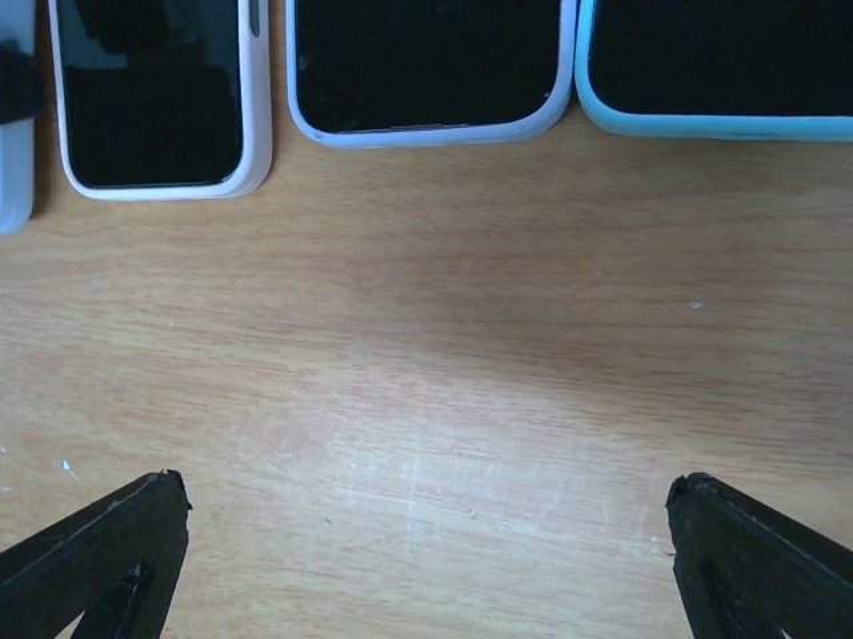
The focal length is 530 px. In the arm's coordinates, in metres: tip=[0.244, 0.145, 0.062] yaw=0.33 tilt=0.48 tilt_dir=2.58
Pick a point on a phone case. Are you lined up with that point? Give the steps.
Phone case: pixel (259, 136)
Going straight down, the gripper lands at: (487, 422)
Gap right in the picture ≈ -0.064 m
Gap up in the picture ≈ 0.080 m
Picture right, in the arm's axes = (cos(yaw), sin(yaw)) = (cos(0.33), sin(0.33)) = (0.946, 0.324)
Picture up, in the arm's axes = (-sin(yaw), cos(yaw)) = (-0.324, 0.946)
Move = gap right × picture right + gap up × picture up = -0.064 × (0.946, 0.324) + 0.080 × (-0.324, 0.946) = (-0.086, 0.055) m
Target = tip + move = (0.244, 0.145) + (-0.086, 0.055) = (0.158, 0.200) m
Distance to move = √((-0.086)² + 0.055²) = 0.102 m
Lined up (within 0.02 m)? 0.102 ≥ 0.02, so no
